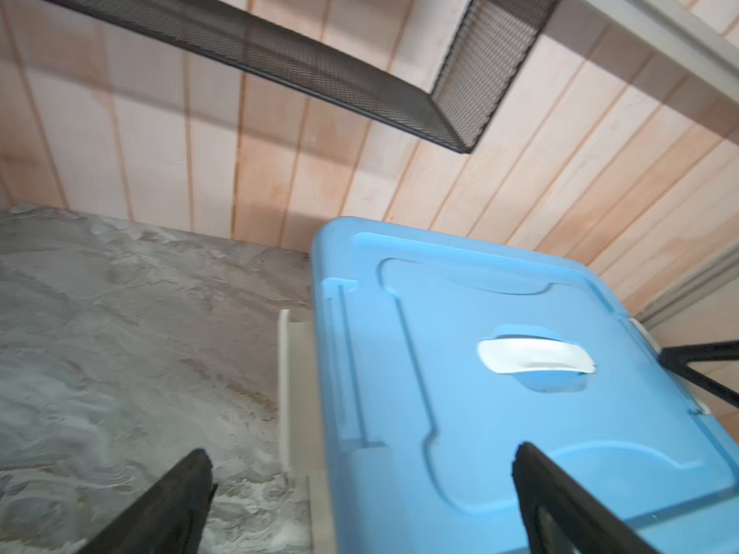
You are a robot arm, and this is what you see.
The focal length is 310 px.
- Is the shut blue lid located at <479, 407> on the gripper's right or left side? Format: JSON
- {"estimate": "right"}
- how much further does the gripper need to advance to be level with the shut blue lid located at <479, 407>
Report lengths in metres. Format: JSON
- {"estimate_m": 0.072}
